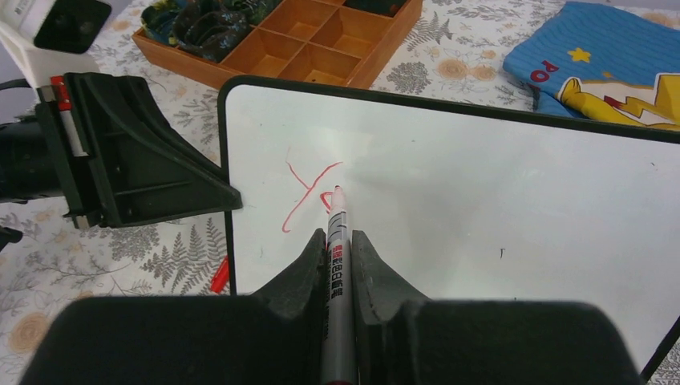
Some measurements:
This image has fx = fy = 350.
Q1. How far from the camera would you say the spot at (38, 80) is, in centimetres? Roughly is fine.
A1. 20 cm

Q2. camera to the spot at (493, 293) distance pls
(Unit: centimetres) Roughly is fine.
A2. 23 cm

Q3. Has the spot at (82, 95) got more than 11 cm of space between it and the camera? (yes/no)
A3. Yes

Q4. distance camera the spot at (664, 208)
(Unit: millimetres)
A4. 184 mm

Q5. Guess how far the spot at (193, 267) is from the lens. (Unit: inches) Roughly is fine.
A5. 14 in

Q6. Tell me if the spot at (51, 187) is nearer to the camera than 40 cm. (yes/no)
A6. Yes

